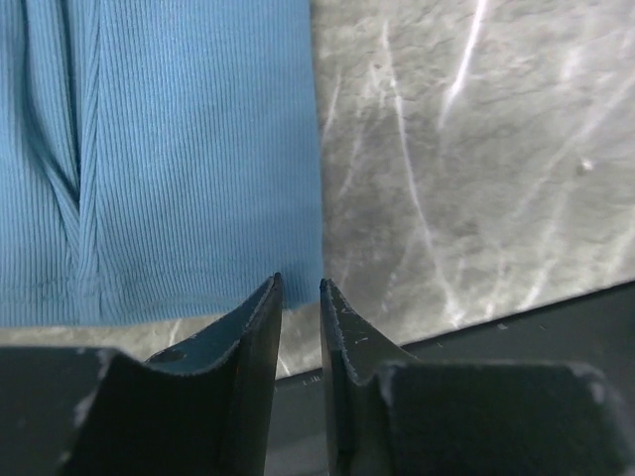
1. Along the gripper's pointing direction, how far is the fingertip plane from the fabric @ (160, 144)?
approximately 3.7 cm
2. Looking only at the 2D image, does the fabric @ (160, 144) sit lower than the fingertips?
no
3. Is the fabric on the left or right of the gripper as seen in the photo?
left
